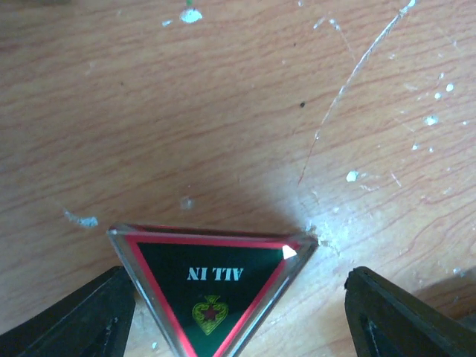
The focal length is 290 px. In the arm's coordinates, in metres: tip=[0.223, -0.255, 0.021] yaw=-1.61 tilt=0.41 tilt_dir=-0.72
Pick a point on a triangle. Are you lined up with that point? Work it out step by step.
Triangle: at (209, 284)
Going straight down, the gripper lands at: (239, 285)
Offset right in the picture ~ -0.010 m
Offset up in the picture ~ 0.003 m
Picture right, in the arm's axes = (cos(yaw), sin(yaw)) = (cos(-1.61), sin(-1.61)) = (-0.039, -0.999)
Picture up, in the arm's axes = (-sin(yaw), cos(yaw)) = (0.999, -0.039)
Move = offset right * picture right + offset up * picture up = -0.010 * (-0.039, -0.999) + 0.003 * (0.999, -0.039) = (0.003, 0.010) m
Target = tip + move = (0.223, -0.255) + (0.003, 0.010) = (0.226, -0.245) m
Length of the move = sqrt(0.003**2 + 0.010**2) = 0.010 m
Lined up (within 0.02 m)? 0.010 < 0.02, so yes
